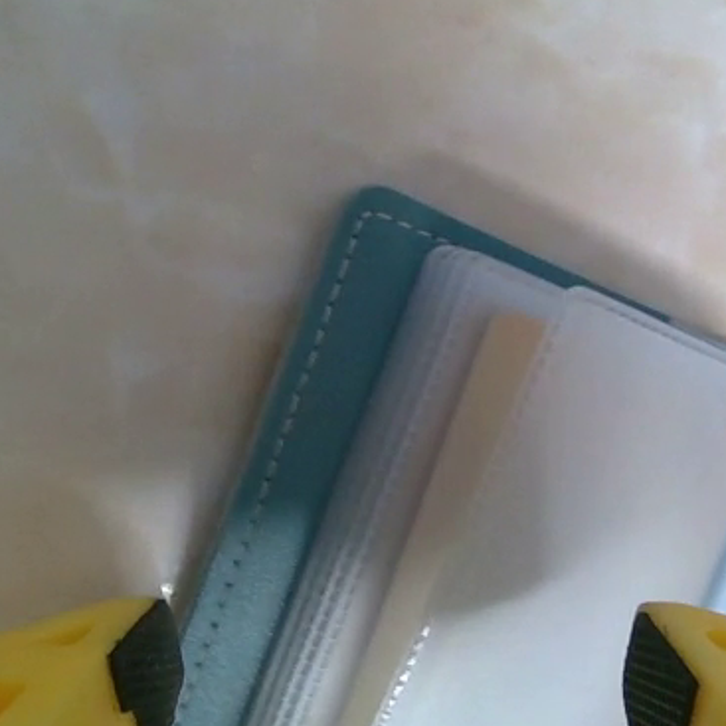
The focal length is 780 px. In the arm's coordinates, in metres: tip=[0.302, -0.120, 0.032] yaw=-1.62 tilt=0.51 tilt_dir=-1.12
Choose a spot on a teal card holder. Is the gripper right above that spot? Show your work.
Teal card holder: at (293, 426)
Spot straight below the gripper: (342, 567)
Offset right in the picture ~ -0.006 m
Offset up in the picture ~ 0.022 m
Picture right, in the arm's axes = (cos(yaw), sin(yaw)) = (cos(-1.62), sin(-1.62)) = (-0.049, -0.999)
Picture up, in the arm's axes = (-sin(yaw), cos(yaw)) = (0.999, -0.049)
Move = offset right * picture right + offset up * picture up = -0.006 * (-0.049, -0.999) + 0.022 * (0.999, -0.049) = (0.022, 0.005) m
New position = tip + move = (0.302, -0.120) + (0.022, 0.005) = (0.324, -0.115) m
Distance to move = sqrt(0.022**2 + 0.005**2) = 0.023 m
Lined up (within 0.02 m)? 0.023 >= 0.02, so no
